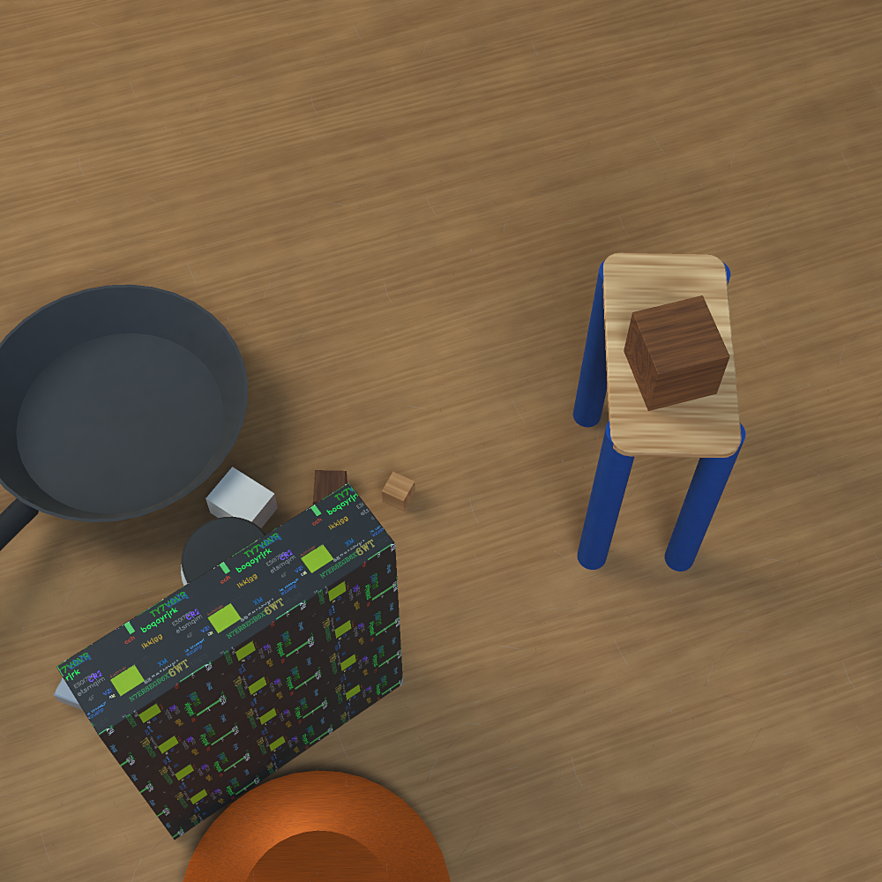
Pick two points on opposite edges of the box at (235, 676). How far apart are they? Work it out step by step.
Physical span ≈ 21.7 cm
Edges: (112, 754), (396, 575)
Span in the image = √((396 − 112)² + (754 − 575)²) = 336 px
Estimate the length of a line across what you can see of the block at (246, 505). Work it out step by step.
Physical span ≈ 5.2 cm
Edges: (216, 486), (268, 519)
Span in the image = √((268 − 216)² + (519 − 486)²) = 62 px
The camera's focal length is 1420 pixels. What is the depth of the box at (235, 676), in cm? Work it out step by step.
Depth = focal length × physical span ÷ span in the image = 1420 × 21.7 ÷ 336 = 91.7 cm
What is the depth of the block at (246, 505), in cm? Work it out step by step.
Depth = focal length × physical span ÷ span in the image = 1420 × 5.2 ÷ 62 = 119.1 cm
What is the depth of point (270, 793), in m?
1.118
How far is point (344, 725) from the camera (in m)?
1.158
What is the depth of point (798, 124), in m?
1.455
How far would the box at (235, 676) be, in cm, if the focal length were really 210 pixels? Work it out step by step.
Depth = focal length × physical span ÷ span in the image = 210 × 21.7 ÷ 336 = 13.6 cm
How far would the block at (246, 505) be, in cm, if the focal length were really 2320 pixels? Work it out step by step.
Depth = focal length × physical span ÷ span in the image = 2320 × 5.2 ÷ 62 = 194.6 cm
